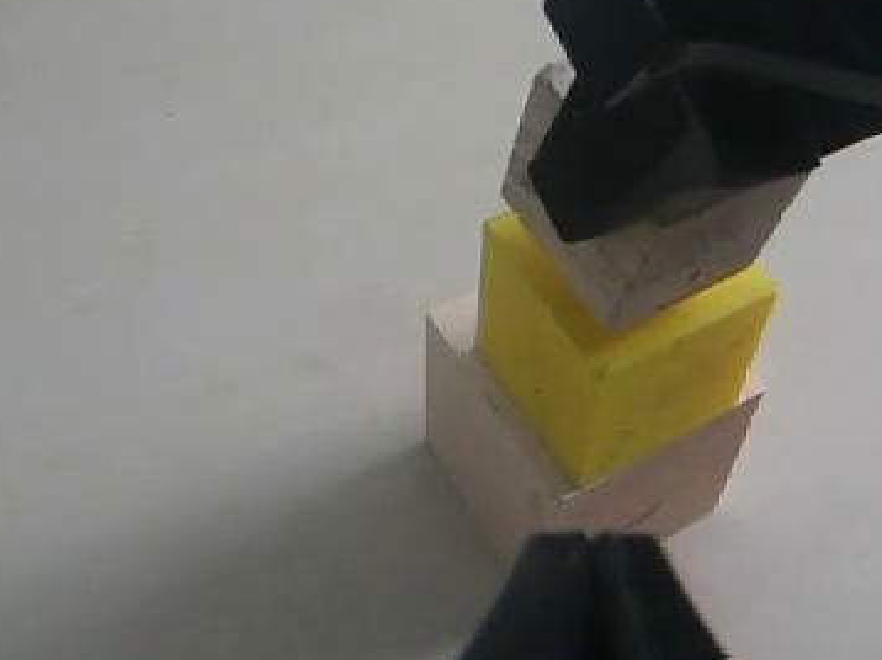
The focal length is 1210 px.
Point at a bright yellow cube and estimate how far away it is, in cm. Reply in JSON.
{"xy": [607, 395], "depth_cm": 31.9}
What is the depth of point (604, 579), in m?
0.104
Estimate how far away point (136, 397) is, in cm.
44.9
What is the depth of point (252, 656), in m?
0.396
